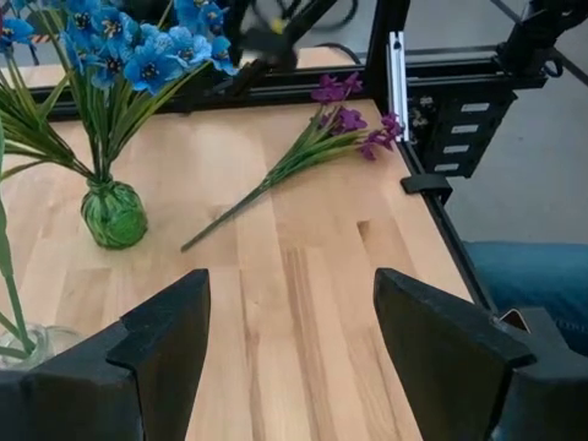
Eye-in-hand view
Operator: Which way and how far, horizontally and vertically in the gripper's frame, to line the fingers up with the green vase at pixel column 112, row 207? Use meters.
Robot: The gripper should go 0.162 m to the left and 0.070 m down.
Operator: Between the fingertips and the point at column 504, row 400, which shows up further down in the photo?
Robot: In the photo, the point at column 504, row 400 appears further down.
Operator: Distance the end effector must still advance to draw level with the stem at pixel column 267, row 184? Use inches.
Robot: Roughly 15.5 in.
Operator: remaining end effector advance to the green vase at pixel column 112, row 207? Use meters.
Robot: Looks like 0.300 m.
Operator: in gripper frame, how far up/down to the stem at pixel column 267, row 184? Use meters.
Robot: The gripper's vertical error to the stem at pixel column 267, row 184, expressed in its own frame, is 0.069 m down.
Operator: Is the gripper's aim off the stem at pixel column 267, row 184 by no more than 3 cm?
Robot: No
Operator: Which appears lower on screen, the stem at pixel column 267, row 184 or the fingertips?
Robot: In the picture, the fingertips appear lower than the stem at pixel column 267, row 184.
